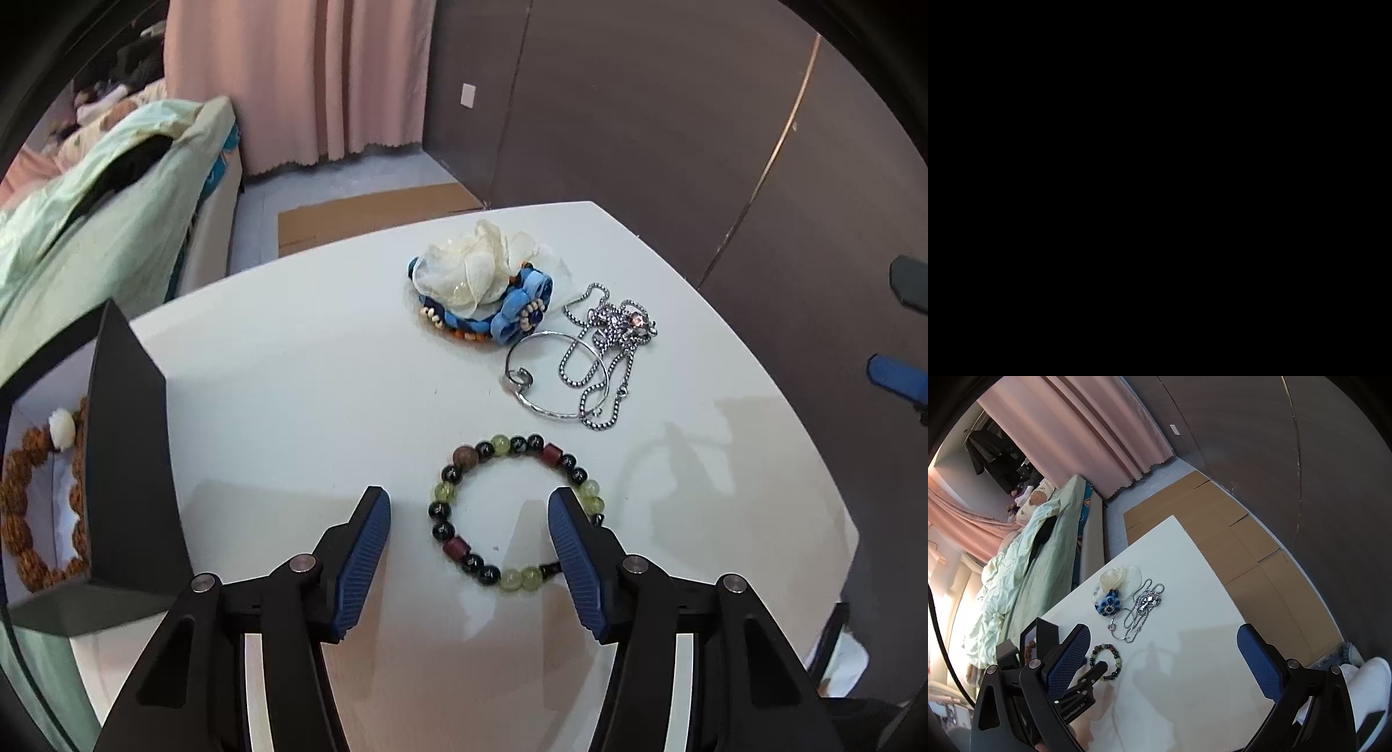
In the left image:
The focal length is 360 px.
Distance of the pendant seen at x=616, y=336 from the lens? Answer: 0.18 metres
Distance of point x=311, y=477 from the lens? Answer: 0.12 metres
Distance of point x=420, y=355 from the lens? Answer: 0.16 metres
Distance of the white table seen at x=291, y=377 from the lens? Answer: 0.14 metres
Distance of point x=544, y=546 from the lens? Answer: 0.12 metres
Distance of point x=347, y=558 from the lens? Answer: 0.08 metres
